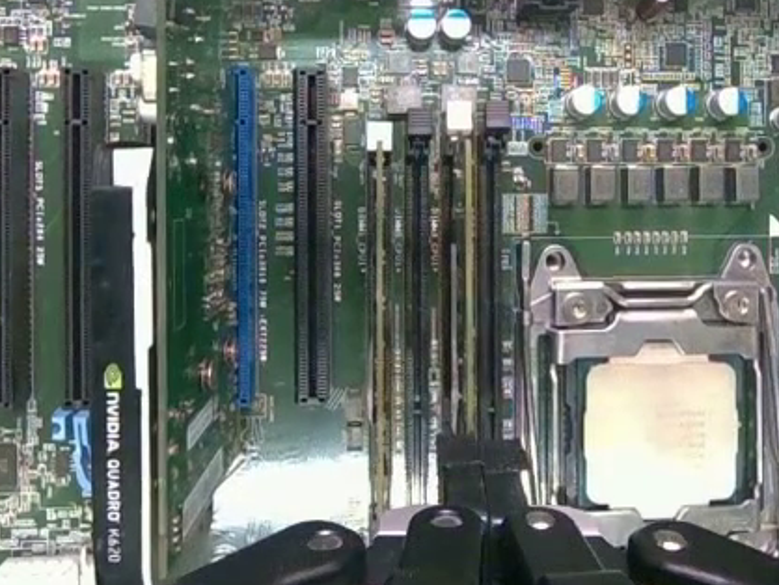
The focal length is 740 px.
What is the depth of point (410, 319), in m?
0.205
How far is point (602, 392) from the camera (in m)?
0.203
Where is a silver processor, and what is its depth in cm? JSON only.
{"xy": [658, 431], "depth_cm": 20.3}
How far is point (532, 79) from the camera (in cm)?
20.9
